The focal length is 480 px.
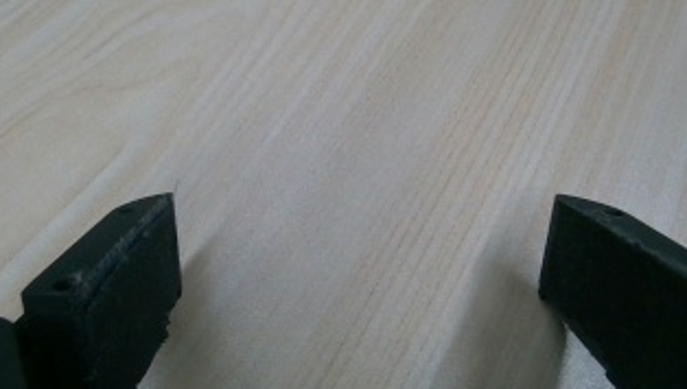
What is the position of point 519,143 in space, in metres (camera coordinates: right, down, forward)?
(0.045, -0.013, 0.124)

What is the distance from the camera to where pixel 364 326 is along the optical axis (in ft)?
0.329

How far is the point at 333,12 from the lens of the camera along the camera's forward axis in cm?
14.3

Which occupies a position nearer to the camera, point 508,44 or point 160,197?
point 160,197

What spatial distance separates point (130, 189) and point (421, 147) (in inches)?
2.86

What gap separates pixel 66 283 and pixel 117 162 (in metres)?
0.062

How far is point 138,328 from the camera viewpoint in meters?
0.073

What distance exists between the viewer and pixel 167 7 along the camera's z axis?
0.142 metres

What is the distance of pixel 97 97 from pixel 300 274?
75 millimetres

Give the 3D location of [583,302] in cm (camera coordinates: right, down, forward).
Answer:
(4.0, 1.8, 8.2)

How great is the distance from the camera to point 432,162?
0.392ft

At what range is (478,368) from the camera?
0.319 feet

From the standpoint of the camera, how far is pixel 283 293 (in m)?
0.103

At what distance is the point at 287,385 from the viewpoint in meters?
0.094

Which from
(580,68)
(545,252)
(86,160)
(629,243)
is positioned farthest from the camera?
(580,68)

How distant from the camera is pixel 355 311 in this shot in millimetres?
102

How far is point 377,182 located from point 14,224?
0.284 ft

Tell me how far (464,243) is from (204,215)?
0.061 m

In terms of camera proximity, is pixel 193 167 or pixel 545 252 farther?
pixel 193 167

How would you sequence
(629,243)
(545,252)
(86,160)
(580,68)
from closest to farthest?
(629,243) → (545,252) → (86,160) → (580,68)

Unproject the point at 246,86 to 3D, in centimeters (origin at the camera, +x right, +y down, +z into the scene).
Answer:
(-2.7, -3.0, 12.9)

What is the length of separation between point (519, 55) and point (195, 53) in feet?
0.304

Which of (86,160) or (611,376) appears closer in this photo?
(611,376)
